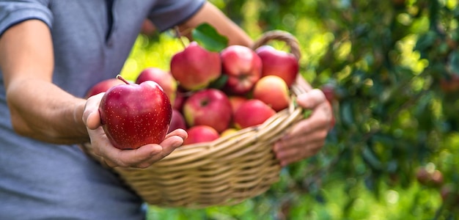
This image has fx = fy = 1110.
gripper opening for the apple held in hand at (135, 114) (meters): 0.09
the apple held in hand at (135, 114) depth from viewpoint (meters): 1.40
